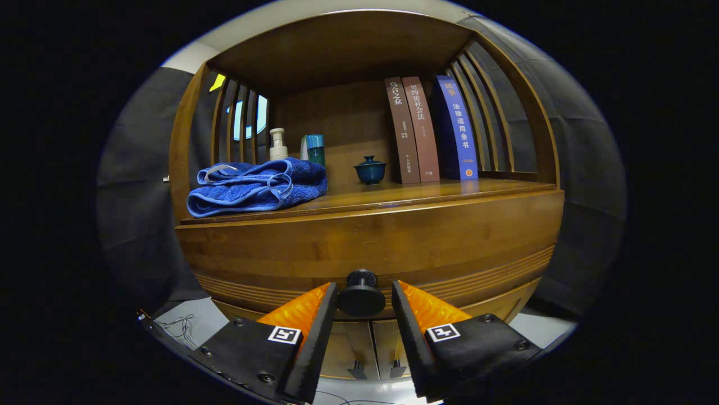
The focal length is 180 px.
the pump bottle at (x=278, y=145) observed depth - 37.0 cm.
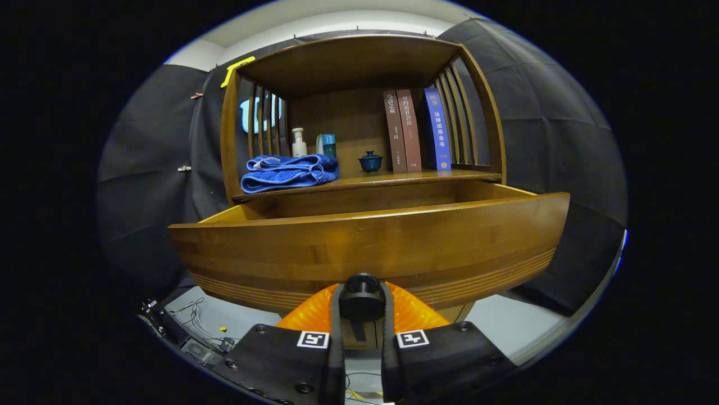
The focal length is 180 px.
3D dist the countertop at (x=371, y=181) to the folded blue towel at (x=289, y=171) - 15.0 cm.
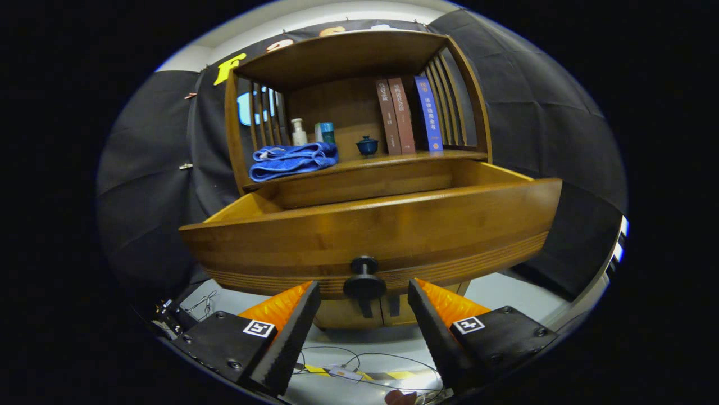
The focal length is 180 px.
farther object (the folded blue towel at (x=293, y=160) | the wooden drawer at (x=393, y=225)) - The folded blue towel.
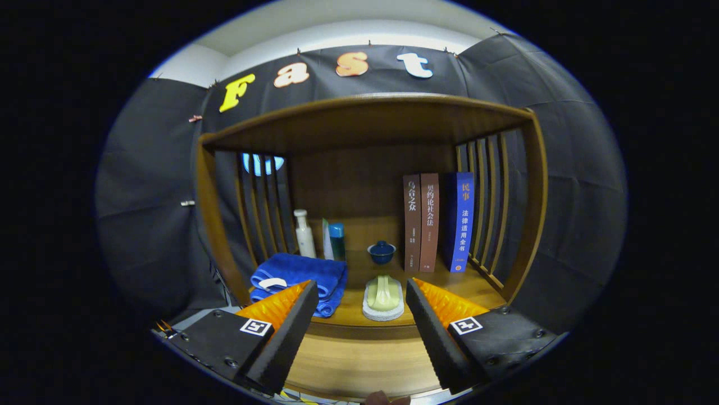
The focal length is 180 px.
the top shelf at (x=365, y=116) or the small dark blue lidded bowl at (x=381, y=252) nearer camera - The top shelf.
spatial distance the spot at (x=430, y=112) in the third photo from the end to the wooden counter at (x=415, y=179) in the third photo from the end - 26.9 cm.
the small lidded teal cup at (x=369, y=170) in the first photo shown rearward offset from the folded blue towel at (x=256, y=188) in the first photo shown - 19.9 cm.
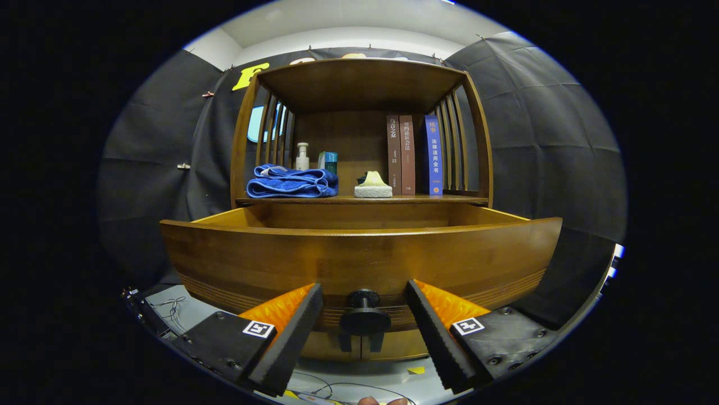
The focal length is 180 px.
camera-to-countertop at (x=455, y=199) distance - 32.6 cm.
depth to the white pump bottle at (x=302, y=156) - 53.4 cm.
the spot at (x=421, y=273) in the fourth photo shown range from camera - 41.3 cm.
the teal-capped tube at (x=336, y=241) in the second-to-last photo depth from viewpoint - 46.0 cm.
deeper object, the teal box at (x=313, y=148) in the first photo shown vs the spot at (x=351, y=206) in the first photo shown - The teal box at (x=313, y=148) in the first photo shown.
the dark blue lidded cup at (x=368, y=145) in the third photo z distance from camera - 52.3 cm.
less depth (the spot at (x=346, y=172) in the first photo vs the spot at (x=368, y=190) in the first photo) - The spot at (x=368, y=190) in the first photo.
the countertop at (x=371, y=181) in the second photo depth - 29.7 cm.
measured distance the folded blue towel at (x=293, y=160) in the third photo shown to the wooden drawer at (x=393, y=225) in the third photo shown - 28.6 cm.
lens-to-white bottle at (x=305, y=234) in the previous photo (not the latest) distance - 46.8 cm.
